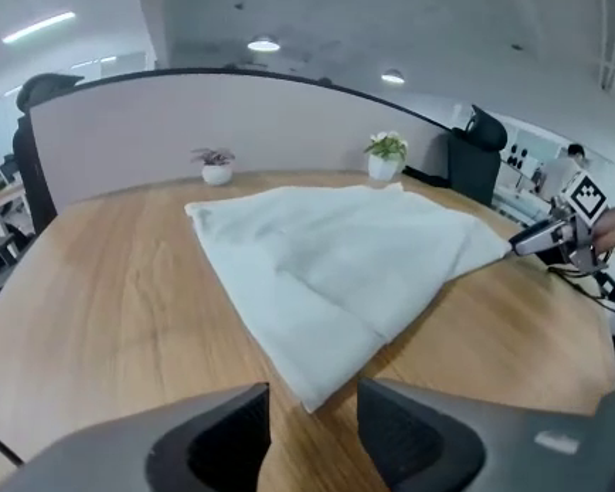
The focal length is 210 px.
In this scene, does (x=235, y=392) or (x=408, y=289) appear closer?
(x=235, y=392)

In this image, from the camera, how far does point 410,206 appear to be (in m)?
0.41

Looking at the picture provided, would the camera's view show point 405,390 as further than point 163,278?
No

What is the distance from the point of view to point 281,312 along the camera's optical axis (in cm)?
15.5

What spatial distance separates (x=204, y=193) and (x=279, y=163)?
0.884 ft

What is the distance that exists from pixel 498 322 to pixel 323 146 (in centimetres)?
61.5

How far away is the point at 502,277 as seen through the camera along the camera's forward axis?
0.820 ft

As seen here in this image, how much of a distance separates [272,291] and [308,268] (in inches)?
1.81

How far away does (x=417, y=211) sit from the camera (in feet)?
1.29

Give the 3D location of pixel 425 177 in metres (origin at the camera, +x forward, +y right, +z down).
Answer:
(0.800, 0.470, -0.285)

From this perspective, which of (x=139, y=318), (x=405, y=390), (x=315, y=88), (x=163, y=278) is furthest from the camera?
(x=315, y=88)

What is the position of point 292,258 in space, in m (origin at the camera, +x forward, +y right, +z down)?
(0.214, -0.015, 0.012)

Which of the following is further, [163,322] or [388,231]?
[388,231]

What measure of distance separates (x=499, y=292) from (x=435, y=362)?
176 millimetres

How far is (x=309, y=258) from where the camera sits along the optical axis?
21.8 cm

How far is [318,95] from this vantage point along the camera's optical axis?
54.3 cm

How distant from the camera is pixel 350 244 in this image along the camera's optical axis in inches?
10.06

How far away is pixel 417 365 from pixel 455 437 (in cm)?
9.5

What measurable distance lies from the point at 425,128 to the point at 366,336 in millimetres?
975

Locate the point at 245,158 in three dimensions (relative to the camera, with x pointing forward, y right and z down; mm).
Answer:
(540, -158, -231)

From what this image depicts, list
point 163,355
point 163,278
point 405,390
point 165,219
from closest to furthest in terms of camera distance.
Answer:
1. point 405,390
2. point 163,355
3. point 163,278
4. point 165,219

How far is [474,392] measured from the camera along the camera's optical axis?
0.11 meters

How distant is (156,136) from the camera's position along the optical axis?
1.327 ft
